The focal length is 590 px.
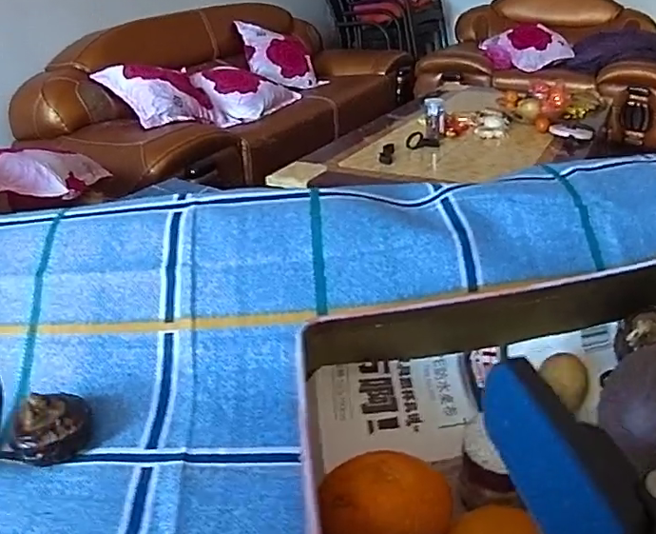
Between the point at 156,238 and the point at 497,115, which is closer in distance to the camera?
the point at 156,238

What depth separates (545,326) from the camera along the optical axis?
27.3 cm

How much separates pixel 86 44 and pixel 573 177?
98.89 inches

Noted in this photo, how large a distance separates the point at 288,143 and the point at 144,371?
2.130 m

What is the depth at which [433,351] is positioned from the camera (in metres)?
0.270

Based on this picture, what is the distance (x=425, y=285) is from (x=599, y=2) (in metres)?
3.690

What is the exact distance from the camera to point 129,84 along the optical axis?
6.958 feet

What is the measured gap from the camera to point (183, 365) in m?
0.284

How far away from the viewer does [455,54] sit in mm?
3215

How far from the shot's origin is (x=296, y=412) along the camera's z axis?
0.873ft

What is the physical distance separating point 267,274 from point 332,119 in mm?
2411

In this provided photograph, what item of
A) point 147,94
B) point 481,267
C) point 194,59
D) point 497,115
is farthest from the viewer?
point 194,59

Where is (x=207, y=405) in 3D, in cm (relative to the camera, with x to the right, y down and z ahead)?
(-5.6, 6.7, 27.0)

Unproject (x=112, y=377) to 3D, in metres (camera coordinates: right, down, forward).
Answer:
(-0.108, 0.058, 0.280)

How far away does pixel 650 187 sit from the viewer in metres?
0.323

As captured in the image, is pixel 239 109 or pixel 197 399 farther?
pixel 239 109

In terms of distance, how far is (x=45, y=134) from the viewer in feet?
6.922

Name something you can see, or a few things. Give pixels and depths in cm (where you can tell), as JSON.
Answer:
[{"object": "yellowish fruit", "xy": [567, 379]}, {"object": "dark wrinkled fruit", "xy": [50, 426], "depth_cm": 22.9}, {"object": "pink metal tin", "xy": [495, 300], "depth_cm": 25.9}]
